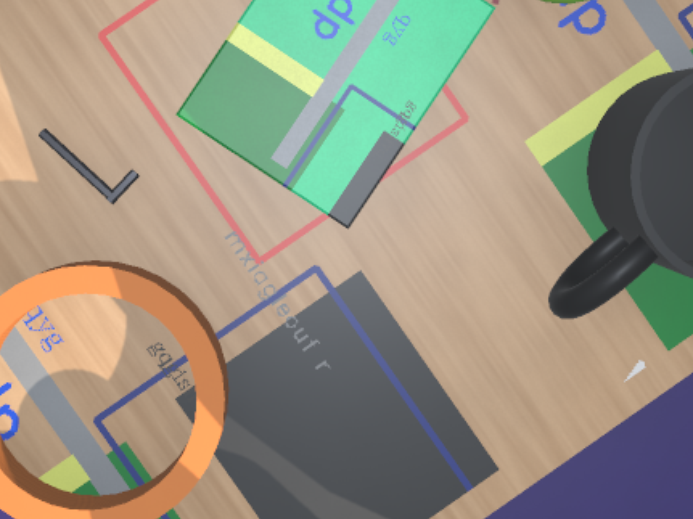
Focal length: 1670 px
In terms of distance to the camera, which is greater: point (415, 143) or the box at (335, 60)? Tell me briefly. Probably point (415, 143).
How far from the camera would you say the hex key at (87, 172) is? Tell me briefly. Around 60.7 centimetres.
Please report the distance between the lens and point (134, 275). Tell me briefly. That's 58.9 centimetres.
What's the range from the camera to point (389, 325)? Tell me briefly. It's about 61.5 centimetres away.
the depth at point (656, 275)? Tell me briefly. Point (656, 275) sits about 61.5 centimetres away.
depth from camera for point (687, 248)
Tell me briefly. About 61.0 centimetres from the camera.
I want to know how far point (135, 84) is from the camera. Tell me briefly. 60.8 centimetres, roughly.
